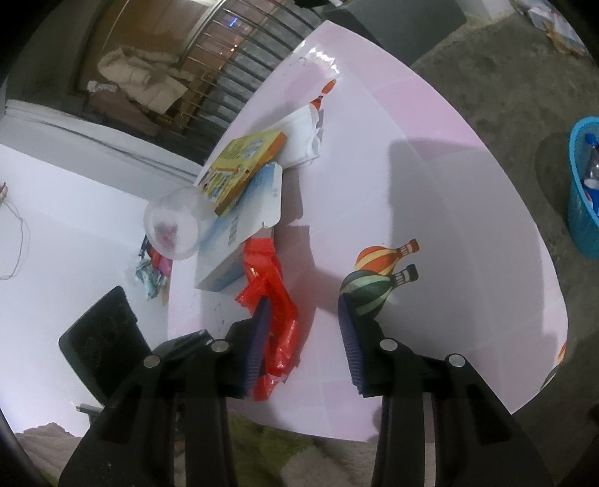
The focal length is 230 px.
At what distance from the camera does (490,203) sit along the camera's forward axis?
8.8 cm

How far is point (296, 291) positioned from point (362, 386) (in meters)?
0.112

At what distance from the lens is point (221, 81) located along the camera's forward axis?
5.929ft

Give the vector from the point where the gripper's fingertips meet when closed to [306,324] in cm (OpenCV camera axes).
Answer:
(-0.2, 1.8, 2.6)

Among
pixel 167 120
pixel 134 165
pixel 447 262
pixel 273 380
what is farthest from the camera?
pixel 167 120

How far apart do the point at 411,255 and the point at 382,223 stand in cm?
2.8

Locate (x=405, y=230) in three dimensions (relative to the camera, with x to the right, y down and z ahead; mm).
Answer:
(55, -8, 121)

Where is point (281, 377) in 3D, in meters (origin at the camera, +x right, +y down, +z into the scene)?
(-0.019, 0.099, 0.153)

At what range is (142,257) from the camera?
1.252 m

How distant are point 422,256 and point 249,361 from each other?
9.6 centimetres

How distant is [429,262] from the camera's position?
0.350 ft

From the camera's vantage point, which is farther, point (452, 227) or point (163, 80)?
point (163, 80)

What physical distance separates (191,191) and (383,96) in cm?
22.9

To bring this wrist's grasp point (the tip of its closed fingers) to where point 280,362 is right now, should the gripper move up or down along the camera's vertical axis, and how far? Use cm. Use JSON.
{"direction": "down", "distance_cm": 4.3}

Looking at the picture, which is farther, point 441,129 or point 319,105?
point 319,105

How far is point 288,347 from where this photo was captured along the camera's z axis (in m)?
0.144

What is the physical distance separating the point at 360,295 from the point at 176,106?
100.72 inches

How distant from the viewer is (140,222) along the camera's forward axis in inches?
48.51

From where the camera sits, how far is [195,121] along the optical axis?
212.2 centimetres

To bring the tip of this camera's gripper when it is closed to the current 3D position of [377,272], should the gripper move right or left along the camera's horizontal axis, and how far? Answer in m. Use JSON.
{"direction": "right", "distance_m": 0.039}

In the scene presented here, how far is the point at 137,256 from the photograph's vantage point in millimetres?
1285

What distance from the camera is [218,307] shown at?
10.61 inches

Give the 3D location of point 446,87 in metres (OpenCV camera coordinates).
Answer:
(0.499, -0.569, 0.574)

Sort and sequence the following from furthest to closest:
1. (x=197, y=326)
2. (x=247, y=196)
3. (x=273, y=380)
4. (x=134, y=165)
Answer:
(x=134, y=165) > (x=197, y=326) > (x=247, y=196) > (x=273, y=380)

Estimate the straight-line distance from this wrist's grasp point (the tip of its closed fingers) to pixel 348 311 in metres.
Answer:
0.035

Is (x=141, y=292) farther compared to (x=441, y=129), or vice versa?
(x=141, y=292)
